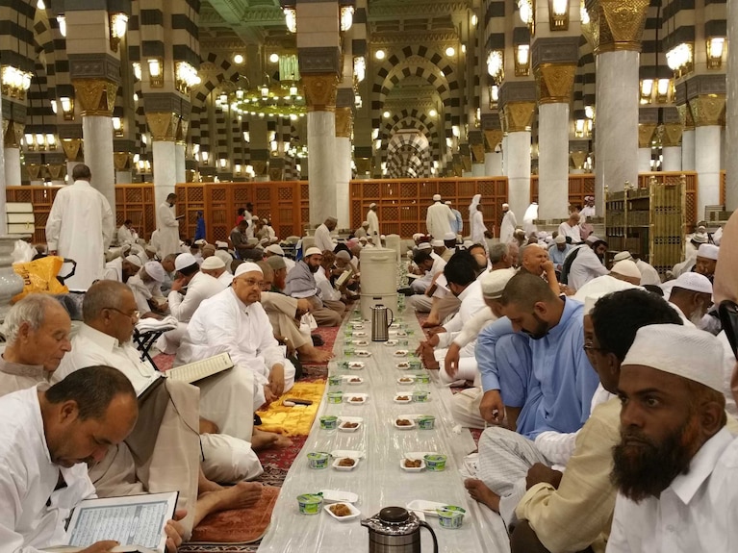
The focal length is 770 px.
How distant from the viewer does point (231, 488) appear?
3.13 m

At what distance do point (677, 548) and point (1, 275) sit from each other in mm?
2993

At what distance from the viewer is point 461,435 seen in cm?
407

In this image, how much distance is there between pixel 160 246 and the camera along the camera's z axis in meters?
13.1

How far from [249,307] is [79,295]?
3.62 feet

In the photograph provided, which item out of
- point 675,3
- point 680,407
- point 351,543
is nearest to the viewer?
point 680,407

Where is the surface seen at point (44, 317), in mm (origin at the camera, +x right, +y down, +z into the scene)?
(-1109, 141, 2622)

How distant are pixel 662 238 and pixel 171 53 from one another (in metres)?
10.4

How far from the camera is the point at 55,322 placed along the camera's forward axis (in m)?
2.65

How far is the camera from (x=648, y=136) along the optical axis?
61.8ft

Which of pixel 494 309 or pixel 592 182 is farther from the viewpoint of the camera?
pixel 592 182

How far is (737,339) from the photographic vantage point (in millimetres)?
1809

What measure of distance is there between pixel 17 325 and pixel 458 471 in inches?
76.4

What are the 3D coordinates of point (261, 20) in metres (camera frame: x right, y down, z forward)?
(-2.96, -7.03, 21.18)

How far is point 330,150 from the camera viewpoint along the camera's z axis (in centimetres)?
1323

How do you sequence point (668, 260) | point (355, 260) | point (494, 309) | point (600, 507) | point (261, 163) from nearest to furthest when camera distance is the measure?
1. point (600, 507)
2. point (494, 309)
3. point (668, 260)
4. point (355, 260)
5. point (261, 163)

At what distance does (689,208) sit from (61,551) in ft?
53.6

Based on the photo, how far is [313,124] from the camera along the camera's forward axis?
13.1 meters

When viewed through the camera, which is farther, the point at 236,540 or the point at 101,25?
the point at 101,25

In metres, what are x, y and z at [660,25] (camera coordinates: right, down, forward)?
(6.80, -5.86, 18.19)

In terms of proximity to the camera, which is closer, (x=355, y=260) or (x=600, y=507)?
(x=600, y=507)

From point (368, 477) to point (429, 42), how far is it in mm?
22410

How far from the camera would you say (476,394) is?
167 inches
